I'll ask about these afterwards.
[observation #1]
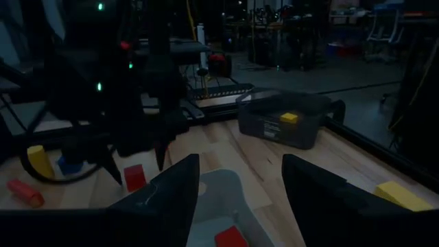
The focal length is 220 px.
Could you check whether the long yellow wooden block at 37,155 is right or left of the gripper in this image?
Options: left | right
left
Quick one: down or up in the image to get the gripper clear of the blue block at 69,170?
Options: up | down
up
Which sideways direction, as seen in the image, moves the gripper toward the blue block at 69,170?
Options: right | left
left
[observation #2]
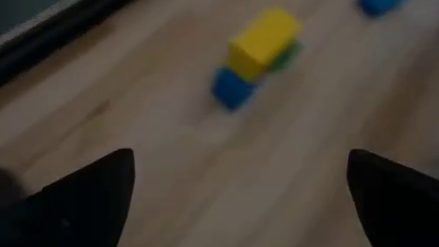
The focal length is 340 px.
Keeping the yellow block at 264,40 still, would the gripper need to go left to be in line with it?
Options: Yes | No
No
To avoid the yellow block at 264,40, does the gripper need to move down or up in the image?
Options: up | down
down
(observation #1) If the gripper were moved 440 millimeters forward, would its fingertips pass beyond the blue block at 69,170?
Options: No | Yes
Yes
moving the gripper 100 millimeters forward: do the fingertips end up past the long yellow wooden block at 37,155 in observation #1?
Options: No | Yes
No
